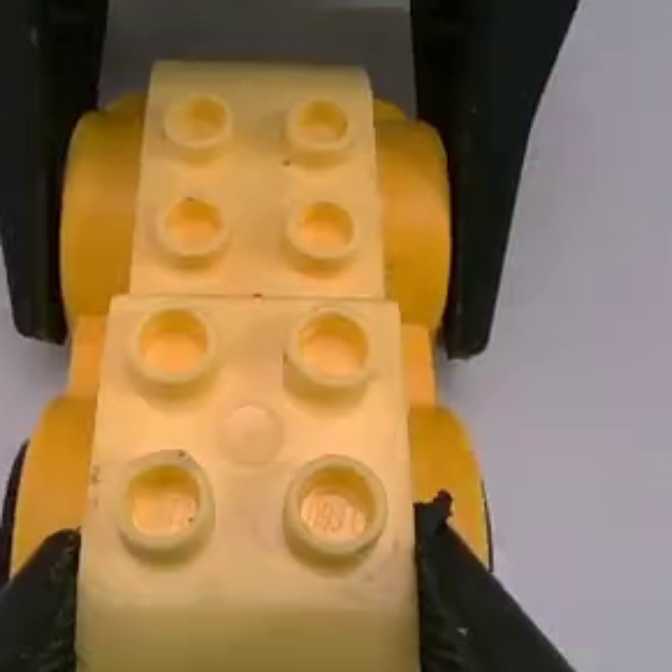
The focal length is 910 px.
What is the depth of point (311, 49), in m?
0.185
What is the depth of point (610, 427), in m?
0.146
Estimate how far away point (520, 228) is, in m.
0.164
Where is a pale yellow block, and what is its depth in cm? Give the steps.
Location: (249, 654)
Opposite edges: (84, 545), (413, 545)
Size in pixels = 413 - 84 = 329 px
True size ≈ 3.1 cm
Depth = focal length · true size / size in pixels = 910 · 3.1 / 329 = 8.6 cm
